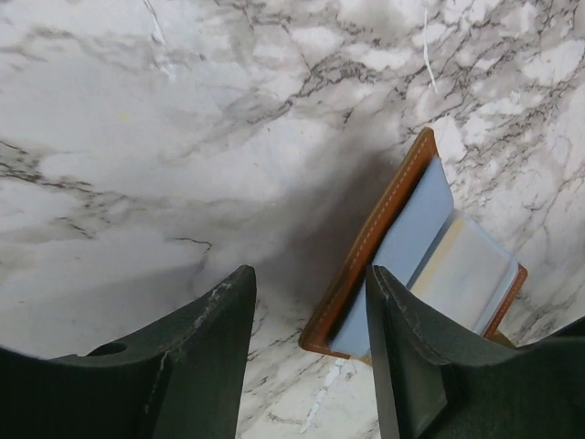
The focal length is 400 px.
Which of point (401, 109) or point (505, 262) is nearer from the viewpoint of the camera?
point (401, 109)

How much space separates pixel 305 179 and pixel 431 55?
0.094m

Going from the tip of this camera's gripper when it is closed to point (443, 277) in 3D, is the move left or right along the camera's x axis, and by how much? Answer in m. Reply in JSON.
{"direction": "right", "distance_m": 0.073}

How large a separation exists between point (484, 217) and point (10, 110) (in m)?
0.245

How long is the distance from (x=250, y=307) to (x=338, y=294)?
0.037 meters

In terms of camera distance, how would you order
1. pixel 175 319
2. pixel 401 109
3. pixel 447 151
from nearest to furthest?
pixel 175 319, pixel 401 109, pixel 447 151

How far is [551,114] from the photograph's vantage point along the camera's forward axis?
0.852 feet

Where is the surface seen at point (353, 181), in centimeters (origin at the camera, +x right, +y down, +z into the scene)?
(3.0, -1.8, 19.0)

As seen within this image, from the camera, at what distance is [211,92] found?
149 millimetres

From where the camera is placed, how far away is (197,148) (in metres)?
0.151

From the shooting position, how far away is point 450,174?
0.728 feet

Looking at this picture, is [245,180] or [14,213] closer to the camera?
[14,213]

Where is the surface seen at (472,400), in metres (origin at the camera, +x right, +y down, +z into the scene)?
(0.023, 0.023, 0.048)

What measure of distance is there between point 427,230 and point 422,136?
4.7 centimetres

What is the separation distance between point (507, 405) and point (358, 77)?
0.161 metres

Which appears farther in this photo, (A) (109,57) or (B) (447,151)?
(B) (447,151)

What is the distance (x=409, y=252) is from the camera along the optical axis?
17.7 centimetres

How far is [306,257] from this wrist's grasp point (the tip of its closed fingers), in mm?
38

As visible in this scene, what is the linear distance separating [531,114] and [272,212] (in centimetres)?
19.6

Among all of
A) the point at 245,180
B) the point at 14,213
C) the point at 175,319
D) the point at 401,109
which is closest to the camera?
the point at 175,319

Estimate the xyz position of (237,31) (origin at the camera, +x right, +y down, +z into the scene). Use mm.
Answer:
(-20, -69, 148)

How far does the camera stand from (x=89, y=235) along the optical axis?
14.1 cm

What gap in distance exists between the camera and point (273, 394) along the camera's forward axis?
196 mm

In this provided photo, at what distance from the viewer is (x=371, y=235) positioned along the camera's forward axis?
15.5 cm

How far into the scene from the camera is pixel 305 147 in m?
0.173

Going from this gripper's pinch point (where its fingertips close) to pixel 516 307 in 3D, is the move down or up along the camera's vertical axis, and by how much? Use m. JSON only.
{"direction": "down", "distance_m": 0.050}

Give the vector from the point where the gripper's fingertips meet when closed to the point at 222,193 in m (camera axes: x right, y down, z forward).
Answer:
(-0.035, -0.031, 0.011)
